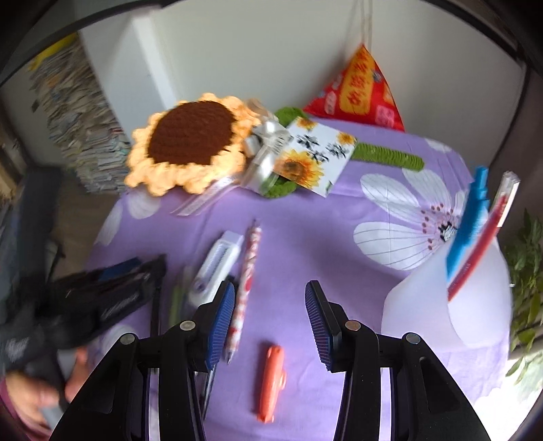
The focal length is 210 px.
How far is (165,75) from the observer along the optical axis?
0.41m

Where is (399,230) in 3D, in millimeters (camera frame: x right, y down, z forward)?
(139, -2, 194)

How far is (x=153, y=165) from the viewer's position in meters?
0.22

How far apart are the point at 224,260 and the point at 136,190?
0.690 feet

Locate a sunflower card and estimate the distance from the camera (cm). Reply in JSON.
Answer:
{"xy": [315, 159], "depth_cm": 22.2}

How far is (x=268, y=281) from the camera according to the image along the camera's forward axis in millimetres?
183

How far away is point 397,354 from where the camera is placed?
0.06m

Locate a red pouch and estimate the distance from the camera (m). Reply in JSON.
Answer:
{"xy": [359, 88], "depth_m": 0.299}

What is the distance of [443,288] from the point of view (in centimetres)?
7.5

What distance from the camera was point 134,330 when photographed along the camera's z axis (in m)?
0.16

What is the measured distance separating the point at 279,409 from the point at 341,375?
57mm

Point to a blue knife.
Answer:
(469, 223)

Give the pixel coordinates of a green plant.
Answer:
[529, 271]

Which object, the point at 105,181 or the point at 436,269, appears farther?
the point at 105,181

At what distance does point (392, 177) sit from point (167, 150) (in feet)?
0.93

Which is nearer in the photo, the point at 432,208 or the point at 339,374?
the point at 339,374

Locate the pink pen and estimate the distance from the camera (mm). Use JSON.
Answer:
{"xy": [249, 267], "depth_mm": 185}

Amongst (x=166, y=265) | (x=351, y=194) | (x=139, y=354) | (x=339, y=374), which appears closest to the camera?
(x=139, y=354)

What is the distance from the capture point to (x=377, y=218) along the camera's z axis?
20.4 centimetres

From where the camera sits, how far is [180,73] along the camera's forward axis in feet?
1.39

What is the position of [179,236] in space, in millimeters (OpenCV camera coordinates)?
(-101, 6, 219)

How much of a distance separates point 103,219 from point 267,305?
4.360ft

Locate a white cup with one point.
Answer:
[447,305]
